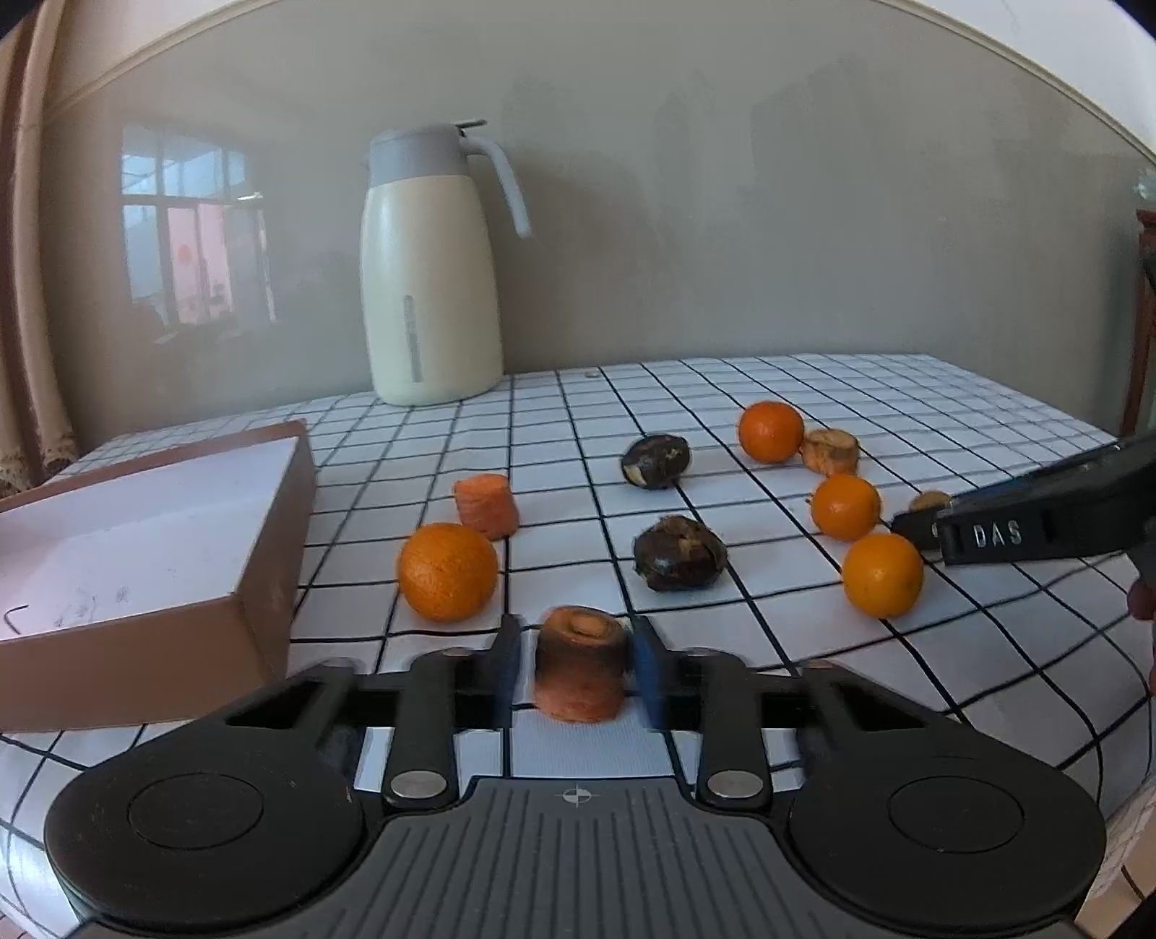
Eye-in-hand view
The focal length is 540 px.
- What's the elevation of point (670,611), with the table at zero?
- 0.0 cm.
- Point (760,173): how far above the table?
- 22.5 cm.
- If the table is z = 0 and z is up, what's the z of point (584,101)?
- 30.9 cm.
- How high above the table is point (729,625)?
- 0.0 cm.
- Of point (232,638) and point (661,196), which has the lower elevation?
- Point (232,638).
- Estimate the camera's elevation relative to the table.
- 12.8 cm.
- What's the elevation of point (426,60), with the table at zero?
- 38.3 cm.
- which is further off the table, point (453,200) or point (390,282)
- Point (453,200).
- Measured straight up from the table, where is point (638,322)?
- 4.3 cm.
